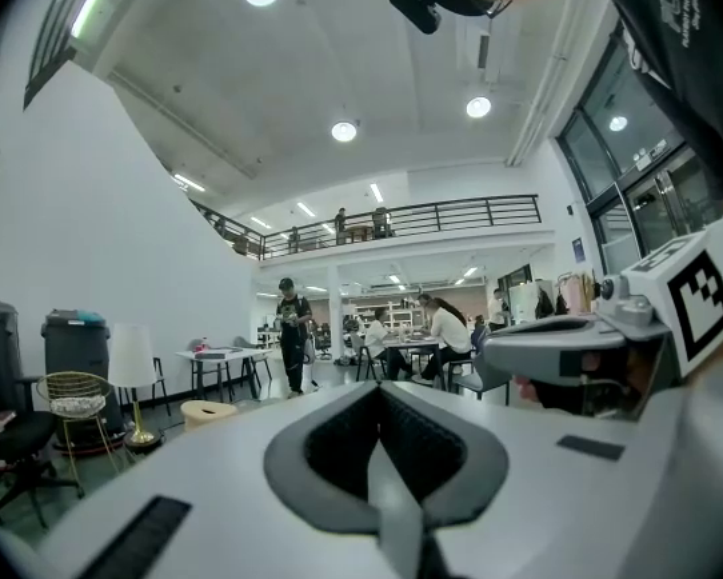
Would the surface at (463, 195) be more than 2.1 meters from the camera in this shot? Answer yes or no.
yes
Estimate how far from the lens the surface at (424, 238) is. Use metres. No need to be exact.
4.1 meters
Work out which of the surface at (435, 290) and the surface at (468, 171) is closer to the camera.
the surface at (468, 171)
Next: the surface at (246, 376) or the surface at (303, 163), which is closer to the camera?
the surface at (246, 376)
How long would a straight line from the surface at (338, 183) to the surface at (424, 238) be in metres? No need to be exact.
2.9 meters
Roughly how far is the surface at (463, 195) from the surface at (246, 376) in the actual scene in metres? No need to be exact.
6.1 meters
